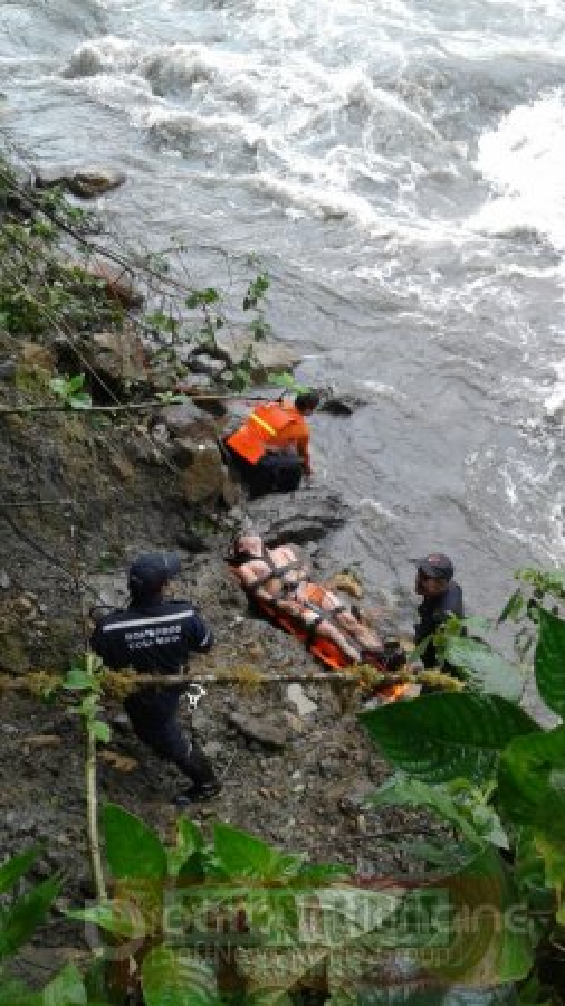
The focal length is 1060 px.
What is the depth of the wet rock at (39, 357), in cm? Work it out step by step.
Opposite edges: (19, 357), (54, 357)
Real size ≈ 20.7 cm
Apparent size = 54 - 19 = 35 px
Distance = focal length × real size / apparent size = 1060 × 20.7 / 35 = 626.9 cm
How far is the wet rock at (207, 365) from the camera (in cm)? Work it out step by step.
Opposite edges: (188, 360), (225, 371)
Real size ≈ 32.0 cm
Apparent size = √((225 - 188)² + (371 - 360)²) = 39 px
Distance = focal length × real size / apparent size = 1060 × 32.0 / 39 = 869.7 cm
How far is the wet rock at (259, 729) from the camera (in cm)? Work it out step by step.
Opposite edges: (226, 719), (286, 743)
Real size ≈ 30.2 cm
Apparent size = √((286 - 226)² + (743 - 719)²) = 65 px
Distance = focal length × real size / apparent size = 1060 × 30.2 / 65 = 492.5 cm
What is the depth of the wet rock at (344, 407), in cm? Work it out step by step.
Opposite edges: (321, 403), (362, 406)
Real size ≈ 36.5 cm
Apparent size = √((362 - 321)² + (406 - 403)²) = 41 px
Distance = focal length × real size / apparent size = 1060 × 36.5 / 41 = 943.7 cm
